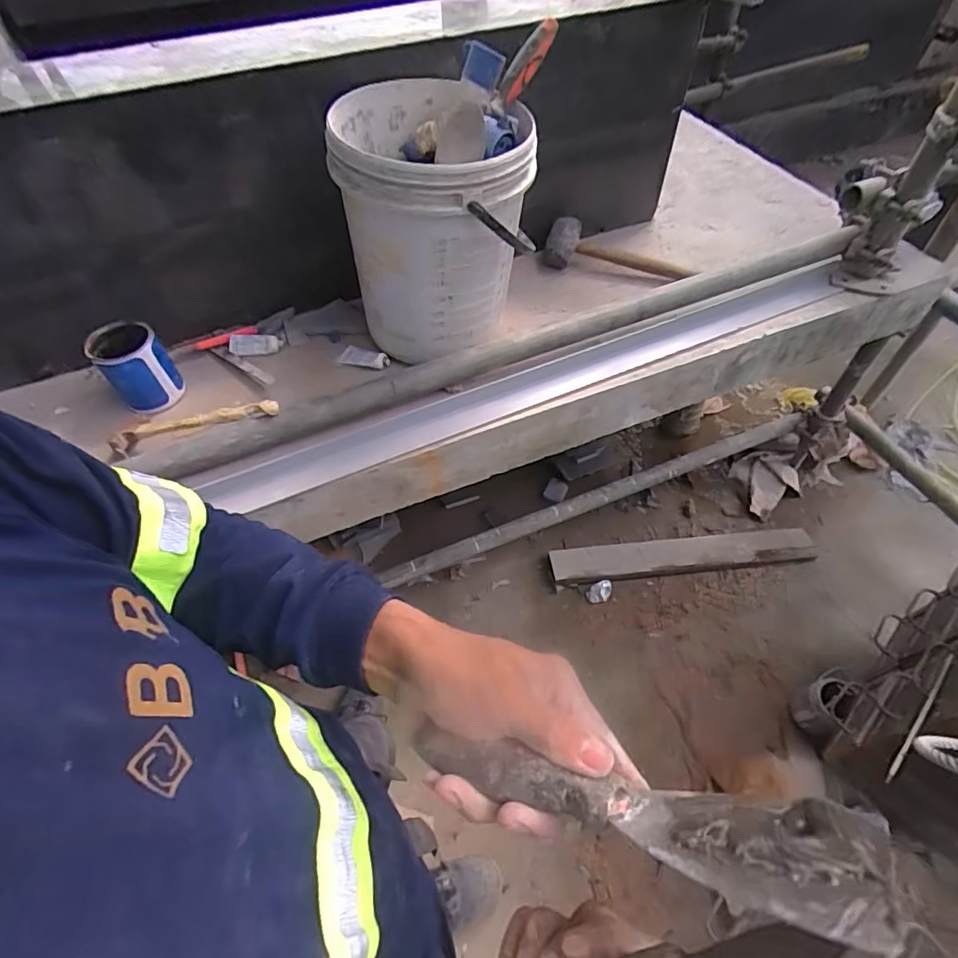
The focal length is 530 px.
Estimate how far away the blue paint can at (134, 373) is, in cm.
93.2
